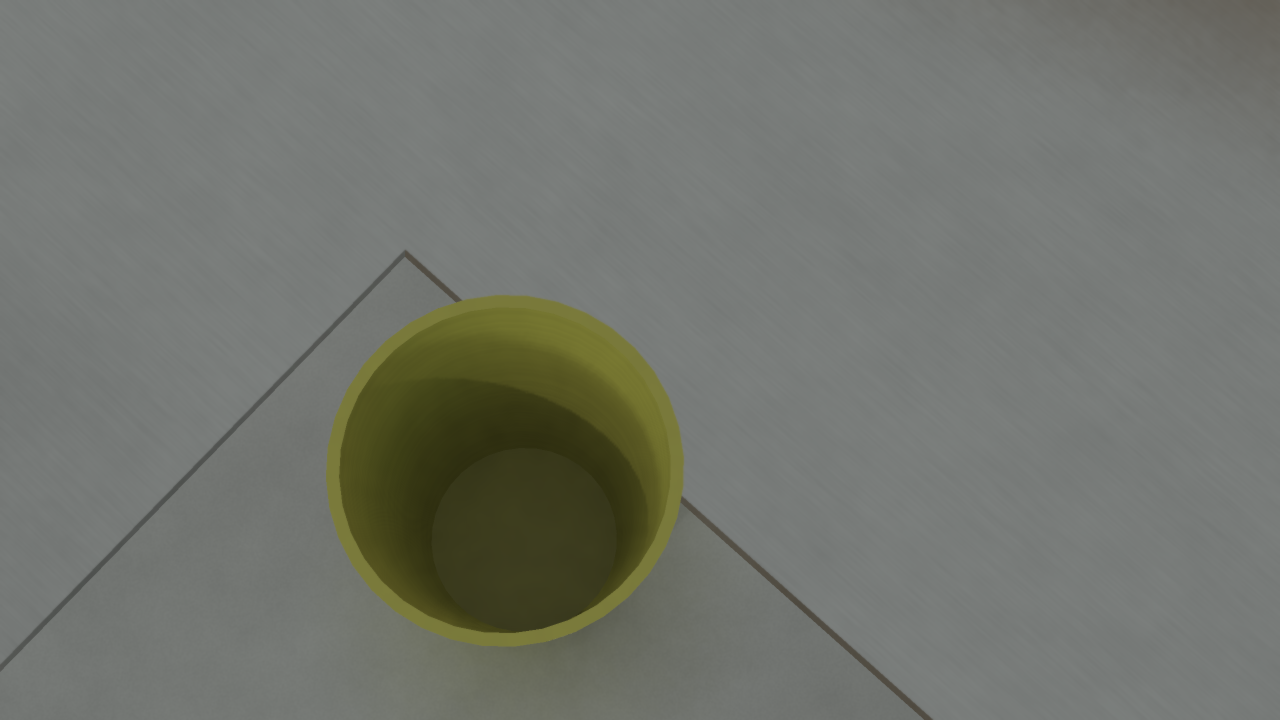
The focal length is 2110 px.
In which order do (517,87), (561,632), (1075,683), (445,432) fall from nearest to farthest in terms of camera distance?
(561,632), (445,432), (1075,683), (517,87)

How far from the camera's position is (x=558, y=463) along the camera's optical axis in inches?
22.92

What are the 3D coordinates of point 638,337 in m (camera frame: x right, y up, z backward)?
(-0.001, 0.016, -1.489)

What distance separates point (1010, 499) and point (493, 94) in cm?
47.0

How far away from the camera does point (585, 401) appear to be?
531 millimetres

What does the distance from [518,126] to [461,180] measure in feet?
0.189

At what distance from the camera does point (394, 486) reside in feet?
1.739

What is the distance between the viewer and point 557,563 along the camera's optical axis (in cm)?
57.6

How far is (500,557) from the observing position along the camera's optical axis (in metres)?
0.576

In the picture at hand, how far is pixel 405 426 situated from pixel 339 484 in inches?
1.89

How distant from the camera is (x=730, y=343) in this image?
148.8cm

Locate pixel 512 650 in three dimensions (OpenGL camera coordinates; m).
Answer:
(-0.035, -0.079, -0.574)

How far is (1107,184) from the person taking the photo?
1.520 meters

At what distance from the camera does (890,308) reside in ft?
4.907

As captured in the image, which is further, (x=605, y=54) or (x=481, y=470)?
(x=605, y=54)

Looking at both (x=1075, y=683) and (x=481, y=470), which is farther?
(x=1075, y=683)

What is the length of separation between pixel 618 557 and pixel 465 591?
0.044 metres
